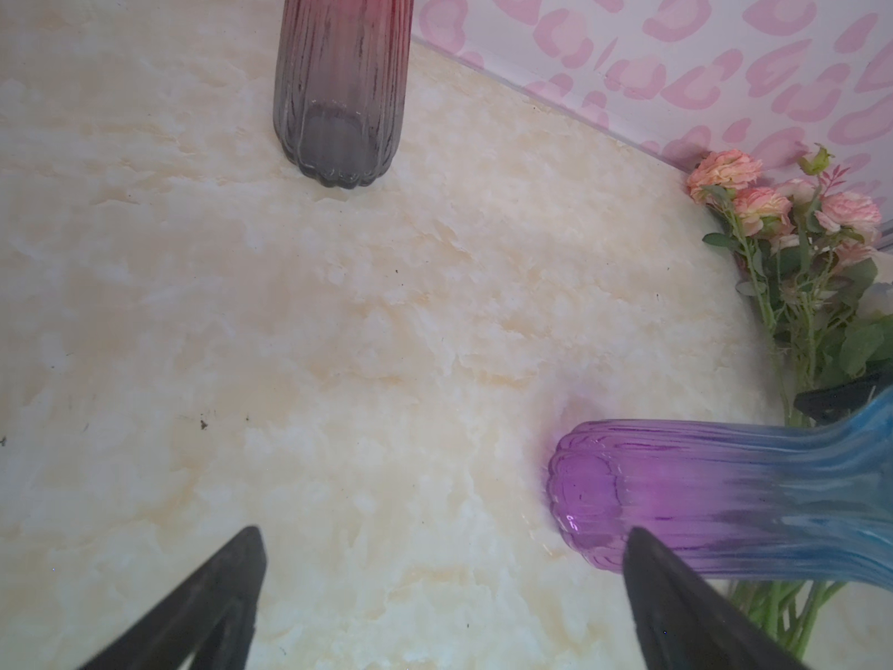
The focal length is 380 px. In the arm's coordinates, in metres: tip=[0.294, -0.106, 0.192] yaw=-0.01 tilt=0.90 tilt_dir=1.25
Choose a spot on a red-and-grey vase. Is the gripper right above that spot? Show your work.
Red-and-grey vase: pixel (339, 105)
Spot straight below the gripper: (339, 518)
Error right in the image: about -0.033 m
Error up in the image: about 0.255 m
Image right, in the arm's axes = (cos(yaw), sin(yaw)) = (cos(-0.01), sin(-0.01)) = (1.000, -0.010)
Image up, in the arm's axes = (-sin(yaw), cos(yaw)) = (0.010, 1.000)
Move = error right * image right + error up * image up = -0.033 * (1.000, -0.010) + 0.255 * (0.010, 1.000) = (-0.030, 0.255) m
New position = tip + move = (0.294, -0.106) + (-0.030, 0.255) = (0.264, 0.149) m
Length of the move = sqrt((-0.030)^2 + 0.255^2) = 0.257 m
Lined up (within 0.02 m)? 0.257 >= 0.02, so no
